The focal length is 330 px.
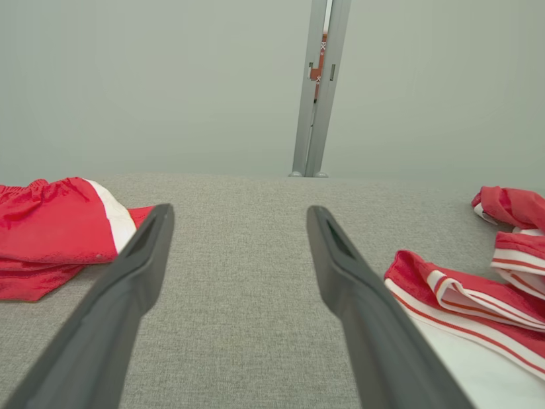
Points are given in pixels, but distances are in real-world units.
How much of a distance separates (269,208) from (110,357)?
0.333 metres

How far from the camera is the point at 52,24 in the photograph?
1.942ft

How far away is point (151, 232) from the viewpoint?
0.285 feet

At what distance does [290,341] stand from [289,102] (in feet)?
1.986

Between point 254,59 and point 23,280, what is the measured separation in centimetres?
60.9

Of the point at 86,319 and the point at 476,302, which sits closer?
the point at 86,319

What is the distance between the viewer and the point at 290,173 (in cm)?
83.1

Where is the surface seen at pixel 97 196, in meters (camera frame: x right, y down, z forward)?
(-0.192, -0.008, 0.333)

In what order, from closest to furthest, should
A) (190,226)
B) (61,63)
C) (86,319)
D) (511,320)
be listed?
(86,319), (511,320), (190,226), (61,63)

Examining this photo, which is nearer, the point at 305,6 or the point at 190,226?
the point at 190,226

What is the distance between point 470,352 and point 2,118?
36.16 inches

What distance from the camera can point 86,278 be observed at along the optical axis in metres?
0.267

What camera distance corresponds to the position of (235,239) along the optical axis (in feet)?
1.089

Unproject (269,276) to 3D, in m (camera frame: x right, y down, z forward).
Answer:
(-0.003, 0.064, 0.291)

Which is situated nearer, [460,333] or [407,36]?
[460,333]

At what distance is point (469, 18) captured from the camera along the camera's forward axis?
2.302 ft

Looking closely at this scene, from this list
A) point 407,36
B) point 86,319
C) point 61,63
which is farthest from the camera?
point 407,36

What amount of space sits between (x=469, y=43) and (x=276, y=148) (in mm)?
464

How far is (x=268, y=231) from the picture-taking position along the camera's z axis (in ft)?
1.147

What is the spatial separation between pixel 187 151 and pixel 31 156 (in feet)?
1.260

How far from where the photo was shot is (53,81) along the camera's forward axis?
0.642m

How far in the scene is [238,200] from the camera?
405mm

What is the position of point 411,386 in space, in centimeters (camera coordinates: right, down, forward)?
(2.4, 3.1, 5.8)
